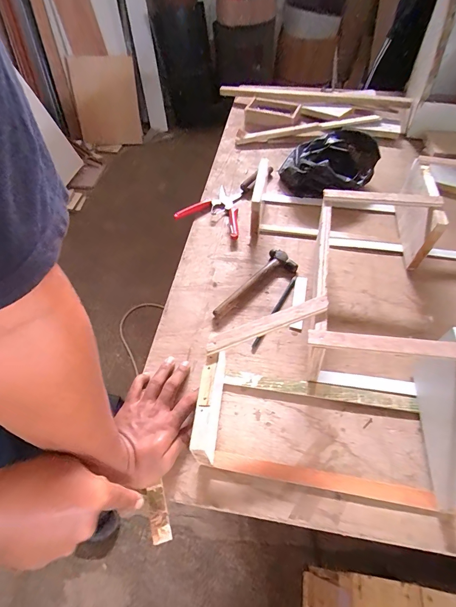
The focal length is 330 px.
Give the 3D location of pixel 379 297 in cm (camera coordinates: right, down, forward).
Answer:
(26.0, -1.0, 56.4)

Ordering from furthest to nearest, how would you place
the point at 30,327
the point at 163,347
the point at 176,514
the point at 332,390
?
1. the point at 176,514
2. the point at 163,347
3. the point at 332,390
4. the point at 30,327

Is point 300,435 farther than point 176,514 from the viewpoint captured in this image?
No

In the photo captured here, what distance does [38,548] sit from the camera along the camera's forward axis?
26.9 cm

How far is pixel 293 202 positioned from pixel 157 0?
65.40 inches

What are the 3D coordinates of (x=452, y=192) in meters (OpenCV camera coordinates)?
(0.469, -0.233, 0.686)

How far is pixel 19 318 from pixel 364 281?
539mm

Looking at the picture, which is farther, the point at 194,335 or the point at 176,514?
the point at 176,514

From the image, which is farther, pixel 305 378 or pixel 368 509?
pixel 305 378

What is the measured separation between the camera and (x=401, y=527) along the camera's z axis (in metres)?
0.383

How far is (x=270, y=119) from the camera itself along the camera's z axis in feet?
2.677

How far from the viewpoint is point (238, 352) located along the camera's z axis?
20.40 inches

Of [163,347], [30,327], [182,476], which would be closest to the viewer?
[30,327]

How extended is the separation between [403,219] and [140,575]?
3.685 feet

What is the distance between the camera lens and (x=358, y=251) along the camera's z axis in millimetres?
630

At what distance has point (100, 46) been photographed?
179.2 cm

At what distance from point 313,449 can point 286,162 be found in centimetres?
59.4

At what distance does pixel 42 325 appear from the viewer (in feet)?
0.728

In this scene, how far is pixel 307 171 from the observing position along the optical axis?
2.232ft

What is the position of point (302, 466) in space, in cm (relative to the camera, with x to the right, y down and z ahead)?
(9.5, 20.9, 41.9)

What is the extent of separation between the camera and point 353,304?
0.561 metres

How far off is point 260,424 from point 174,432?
0.118 metres

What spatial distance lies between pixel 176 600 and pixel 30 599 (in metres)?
0.382
